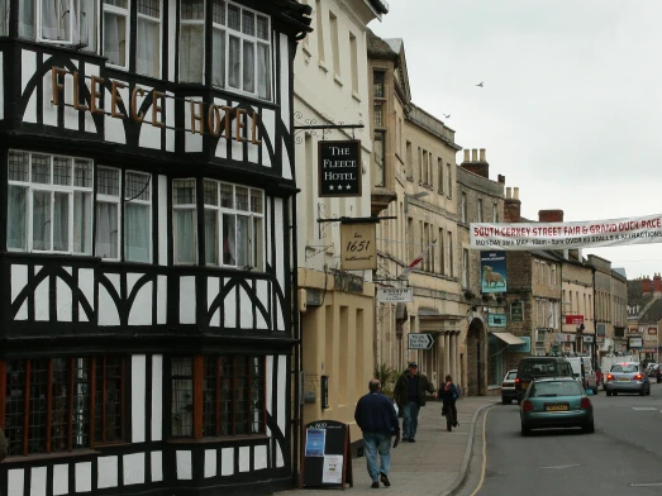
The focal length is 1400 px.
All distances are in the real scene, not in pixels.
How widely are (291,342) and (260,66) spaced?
15.1 ft

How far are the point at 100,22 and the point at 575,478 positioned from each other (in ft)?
37.6

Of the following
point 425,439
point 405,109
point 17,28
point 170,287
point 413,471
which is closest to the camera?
point 17,28

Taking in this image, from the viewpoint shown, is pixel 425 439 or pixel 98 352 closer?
pixel 98 352

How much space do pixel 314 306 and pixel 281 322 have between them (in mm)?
3556

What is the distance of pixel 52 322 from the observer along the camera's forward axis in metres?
18.6

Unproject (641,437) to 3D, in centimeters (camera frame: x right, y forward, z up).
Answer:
(787, 3556, -481)

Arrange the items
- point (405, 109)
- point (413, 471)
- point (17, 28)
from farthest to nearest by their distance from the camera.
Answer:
1. point (405, 109)
2. point (413, 471)
3. point (17, 28)

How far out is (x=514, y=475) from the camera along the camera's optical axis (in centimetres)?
2590

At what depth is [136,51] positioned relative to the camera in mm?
20565

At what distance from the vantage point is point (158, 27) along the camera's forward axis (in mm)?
21190

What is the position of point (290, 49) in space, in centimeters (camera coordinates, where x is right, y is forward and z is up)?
(-70, 2413, 341)

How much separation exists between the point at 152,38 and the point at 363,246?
307 inches

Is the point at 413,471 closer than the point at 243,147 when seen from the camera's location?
No

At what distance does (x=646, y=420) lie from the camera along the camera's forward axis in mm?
44118

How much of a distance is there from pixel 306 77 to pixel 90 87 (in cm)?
894

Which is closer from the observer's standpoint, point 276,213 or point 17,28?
point 17,28

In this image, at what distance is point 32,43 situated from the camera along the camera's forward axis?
1816 cm

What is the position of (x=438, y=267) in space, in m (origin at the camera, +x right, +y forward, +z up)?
(4.58, 59.69, -0.84)

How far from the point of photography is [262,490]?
22340mm

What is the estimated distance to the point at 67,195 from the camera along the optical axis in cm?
1883

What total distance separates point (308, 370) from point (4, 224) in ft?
34.4

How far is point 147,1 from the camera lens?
20998 mm
